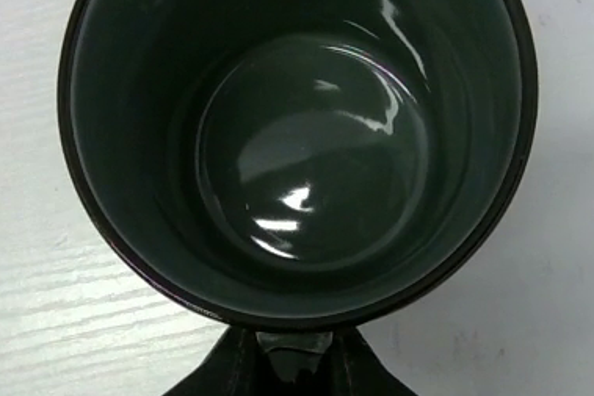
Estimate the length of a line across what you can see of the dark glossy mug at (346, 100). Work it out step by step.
Physical size ≈ 8.9 cm
Edge pixels: (58, 100), (535, 100)
Apparent size = 535 - 58 = 477 px
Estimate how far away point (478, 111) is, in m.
0.129
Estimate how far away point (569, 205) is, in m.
0.194
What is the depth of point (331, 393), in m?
0.109
